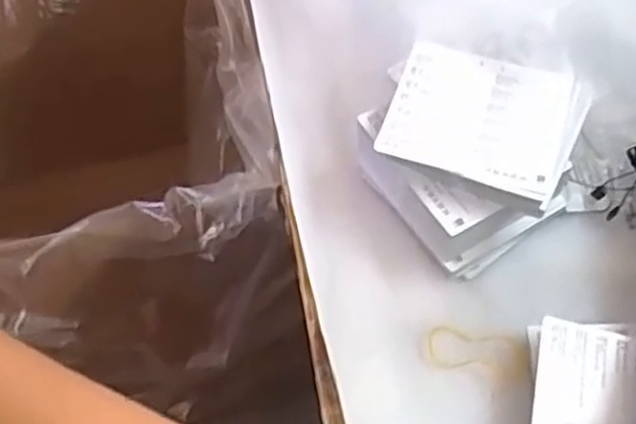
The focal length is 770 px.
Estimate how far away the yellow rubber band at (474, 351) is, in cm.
43.0
